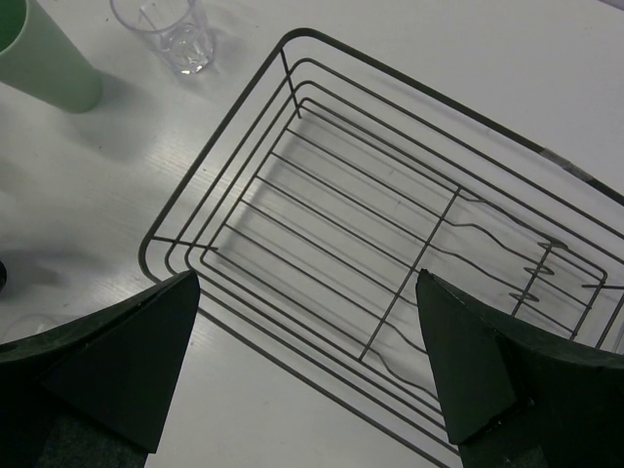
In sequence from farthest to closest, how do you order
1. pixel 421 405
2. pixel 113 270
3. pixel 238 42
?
pixel 238 42 > pixel 113 270 > pixel 421 405

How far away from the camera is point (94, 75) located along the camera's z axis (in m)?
0.426

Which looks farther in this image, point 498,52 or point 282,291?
point 498,52

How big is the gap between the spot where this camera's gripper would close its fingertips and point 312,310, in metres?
0.266

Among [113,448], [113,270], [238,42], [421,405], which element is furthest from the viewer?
[238,42]

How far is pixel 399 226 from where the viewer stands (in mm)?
414

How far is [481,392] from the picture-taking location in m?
0.090

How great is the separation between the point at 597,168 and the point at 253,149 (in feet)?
1.252

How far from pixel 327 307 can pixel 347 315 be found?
0.023 metres

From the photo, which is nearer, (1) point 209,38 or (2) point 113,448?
(2) point 113,448

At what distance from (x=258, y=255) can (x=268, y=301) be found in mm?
50

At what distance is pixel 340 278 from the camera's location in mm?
411

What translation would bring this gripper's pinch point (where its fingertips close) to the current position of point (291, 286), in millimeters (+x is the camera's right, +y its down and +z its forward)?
(-25, 39, 261)

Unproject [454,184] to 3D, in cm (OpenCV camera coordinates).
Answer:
(14.8, -5.2, 41.9)

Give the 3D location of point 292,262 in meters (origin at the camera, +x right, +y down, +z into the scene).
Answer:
(-0.030, 0.033, 0.414)

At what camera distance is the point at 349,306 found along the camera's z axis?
407 millimetres

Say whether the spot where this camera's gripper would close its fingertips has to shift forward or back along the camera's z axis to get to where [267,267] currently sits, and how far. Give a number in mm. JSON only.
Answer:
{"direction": "forward", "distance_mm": 265}

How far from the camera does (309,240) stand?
0.414 m

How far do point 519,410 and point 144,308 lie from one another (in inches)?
3.67

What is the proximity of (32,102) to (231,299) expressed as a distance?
333mm

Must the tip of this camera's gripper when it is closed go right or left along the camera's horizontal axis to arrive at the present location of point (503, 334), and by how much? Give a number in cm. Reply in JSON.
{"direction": "right", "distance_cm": 4.6}

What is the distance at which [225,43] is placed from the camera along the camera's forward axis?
0.449m

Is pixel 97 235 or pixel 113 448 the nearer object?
pixel 113 448

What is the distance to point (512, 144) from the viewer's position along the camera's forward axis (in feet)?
1.394

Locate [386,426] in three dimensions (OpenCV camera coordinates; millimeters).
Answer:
(69, 200, 391)

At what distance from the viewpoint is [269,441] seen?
39.3 cm

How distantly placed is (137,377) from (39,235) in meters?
0.421
